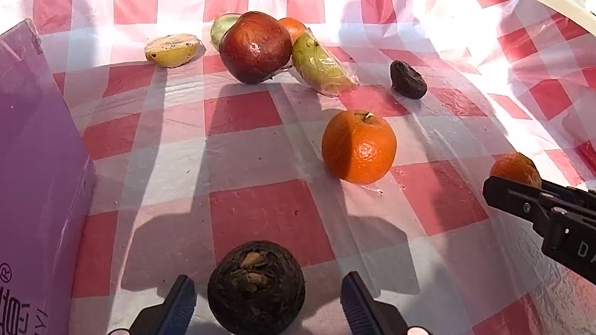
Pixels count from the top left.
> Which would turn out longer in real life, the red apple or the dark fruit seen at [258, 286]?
red apple
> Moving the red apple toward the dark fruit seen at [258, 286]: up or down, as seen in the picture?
down
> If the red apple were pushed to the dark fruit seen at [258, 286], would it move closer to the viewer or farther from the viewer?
closer
